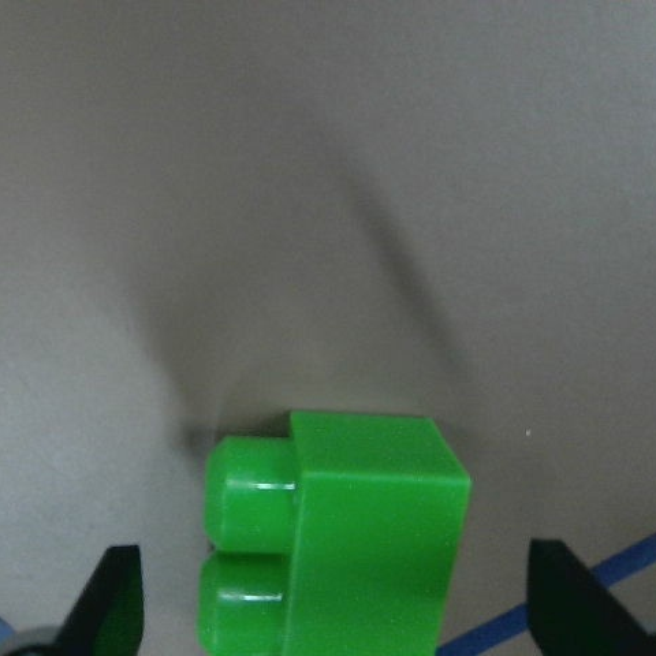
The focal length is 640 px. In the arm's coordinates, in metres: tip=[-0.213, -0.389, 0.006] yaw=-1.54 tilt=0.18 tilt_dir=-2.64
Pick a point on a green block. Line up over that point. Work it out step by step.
Green block: at (334, 522)
Where the gripper would land: (331, 556)
Offset right in the image ≈ -0.002 m
Offset up in the image ≈ 0.021 m
Image right, in the arm's axes = (cos(yaw), sin(yaw)) = (cos(-1.54), sin(-1.54)) = (0.031, -1.000)
Image up, in the arm's axes = (-sin(yaw), cos(yaw)) = (1.000, 0.031)
Move = offset right × image right + offset up × image up = -0.002 × (0.031, -1.000) + 0.021 × (1.000, 0.031) = (0.021, 0.003) m
New position = tip + move = (-0.213, -0.389) + (0.021, 0.003) = (-0.192, -0.386) m
Distance to move = √(0.021² + 0.003²) = 0.021 m
Lined up to begin with (within 0.02 m)? 0.021 ≥ 0.02, so no
